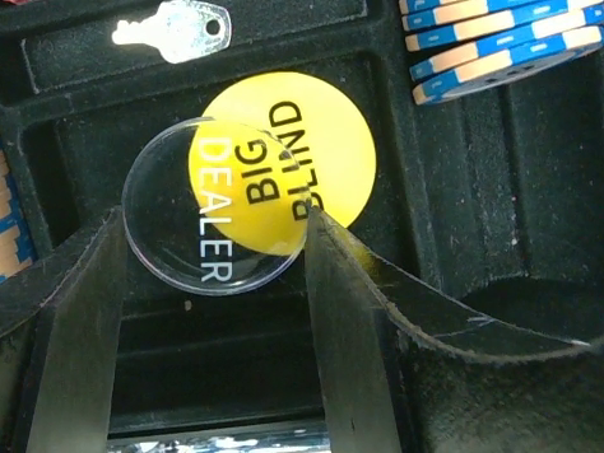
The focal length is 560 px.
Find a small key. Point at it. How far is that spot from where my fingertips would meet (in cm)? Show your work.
Where the fingertips would meet: at (214, 253), depth ~ 14.8 cm
Small key: at (186, 29), depth ~ 14.8 cm
Forward = object depth - fingertip depth = 14.8 - 14.8 = 0.0 cm
Right of the fingertips ~ -0.7 cm
Down from the fingertips ~ -6.0 cm
Total distance = sqrt(forward**2 + right**2 + down**2) = sqrt(0.0**2 + (-0.7)**2 + (-6.0)**2) = 6.0 cm
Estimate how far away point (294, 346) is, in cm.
14.7
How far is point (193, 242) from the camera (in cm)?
15.3
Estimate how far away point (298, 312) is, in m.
0.155
